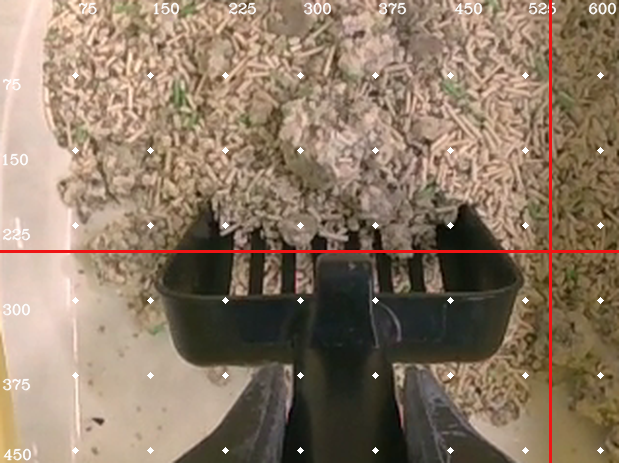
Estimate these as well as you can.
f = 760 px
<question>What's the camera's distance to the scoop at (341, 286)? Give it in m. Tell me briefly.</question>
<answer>Somewhere near 0.158 m.</answer>
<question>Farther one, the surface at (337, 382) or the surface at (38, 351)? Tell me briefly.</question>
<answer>Looks like the surface at (38, 351).</answer>
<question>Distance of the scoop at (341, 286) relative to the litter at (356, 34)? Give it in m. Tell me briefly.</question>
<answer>Roughly 0.138 m.</answer>
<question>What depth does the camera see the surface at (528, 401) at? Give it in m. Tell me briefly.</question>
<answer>0.292 m, roughly.</answer>
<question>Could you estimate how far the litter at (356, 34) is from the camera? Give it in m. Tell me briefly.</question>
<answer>Roughly 0.270 m.</answer>
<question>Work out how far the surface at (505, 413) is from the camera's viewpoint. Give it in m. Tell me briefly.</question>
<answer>The depth is 0.290 m.</answer>
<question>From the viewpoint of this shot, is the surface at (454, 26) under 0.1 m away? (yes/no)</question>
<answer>No</answer>
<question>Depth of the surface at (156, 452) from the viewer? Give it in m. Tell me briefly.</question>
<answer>Around 0.276 m.</answer>
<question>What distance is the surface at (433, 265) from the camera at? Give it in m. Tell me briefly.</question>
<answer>The depth is 0.260 m.</answer>
